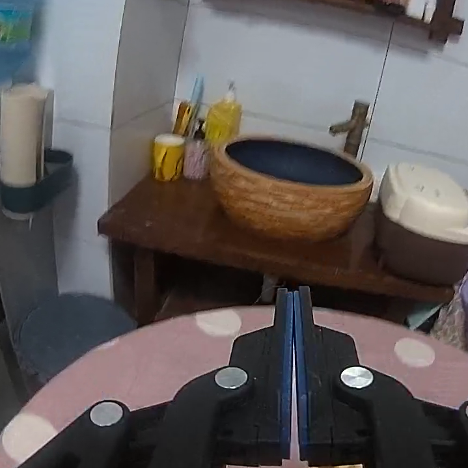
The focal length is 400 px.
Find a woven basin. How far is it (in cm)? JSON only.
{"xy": [276, 187], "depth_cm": 77.7}
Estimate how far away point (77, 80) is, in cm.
74.0
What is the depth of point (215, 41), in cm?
108.4
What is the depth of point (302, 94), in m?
1.132
